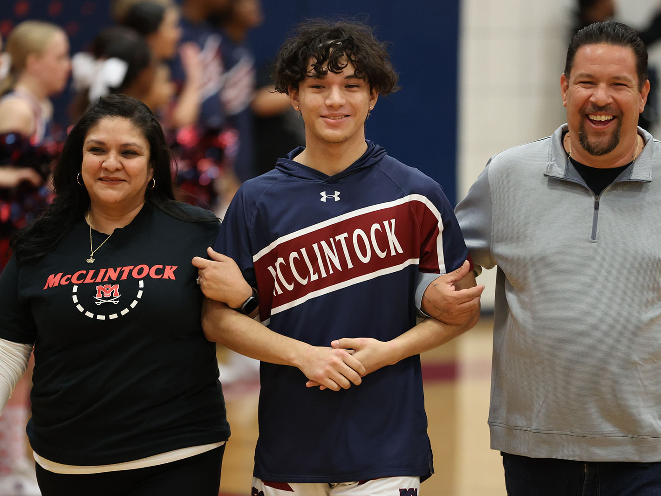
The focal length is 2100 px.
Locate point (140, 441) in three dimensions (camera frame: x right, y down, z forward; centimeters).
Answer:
(-44, 45, 486)

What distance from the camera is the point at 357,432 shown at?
4.94m

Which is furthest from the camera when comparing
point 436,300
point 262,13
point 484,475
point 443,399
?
point 262,13

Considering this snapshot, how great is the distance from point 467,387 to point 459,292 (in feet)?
27.9

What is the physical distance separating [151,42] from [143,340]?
7.09 m

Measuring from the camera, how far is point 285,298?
5035 mm

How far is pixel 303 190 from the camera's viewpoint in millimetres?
5067

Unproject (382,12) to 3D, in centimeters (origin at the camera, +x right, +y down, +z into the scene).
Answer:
(41, -184, 1643)

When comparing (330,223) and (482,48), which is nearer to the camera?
(330,223)

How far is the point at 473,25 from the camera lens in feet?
57.0

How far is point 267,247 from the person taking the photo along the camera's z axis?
5.04 m

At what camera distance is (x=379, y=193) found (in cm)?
506

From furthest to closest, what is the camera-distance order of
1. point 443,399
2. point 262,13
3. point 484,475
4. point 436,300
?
point 262,13, point 443,399, point 484,475, point 436,300

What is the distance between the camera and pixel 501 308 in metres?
5.28

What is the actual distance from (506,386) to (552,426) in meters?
0.22

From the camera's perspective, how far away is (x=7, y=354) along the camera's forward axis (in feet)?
16.9

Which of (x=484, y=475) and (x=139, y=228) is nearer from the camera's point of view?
(x=139, y=228)

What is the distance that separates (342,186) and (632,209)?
698mm

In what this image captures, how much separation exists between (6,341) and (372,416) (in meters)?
0.92

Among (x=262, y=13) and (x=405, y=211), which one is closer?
(x=405, y=211)

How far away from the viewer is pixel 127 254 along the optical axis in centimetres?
506

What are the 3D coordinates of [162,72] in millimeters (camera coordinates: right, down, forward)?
(-915, -952, 11427)

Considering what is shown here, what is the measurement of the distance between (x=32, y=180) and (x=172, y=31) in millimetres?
2664
